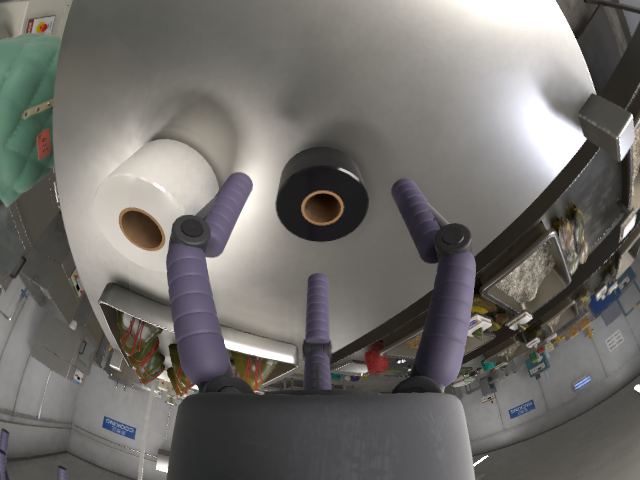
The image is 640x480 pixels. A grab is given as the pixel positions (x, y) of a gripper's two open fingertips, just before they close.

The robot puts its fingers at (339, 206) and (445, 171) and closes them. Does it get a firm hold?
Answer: No

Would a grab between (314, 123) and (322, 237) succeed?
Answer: Yes

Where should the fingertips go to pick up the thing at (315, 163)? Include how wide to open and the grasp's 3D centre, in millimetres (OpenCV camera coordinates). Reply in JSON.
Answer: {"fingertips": [[263, 193], [378, 184]], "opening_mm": 78, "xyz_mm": [1, -34, 160]}

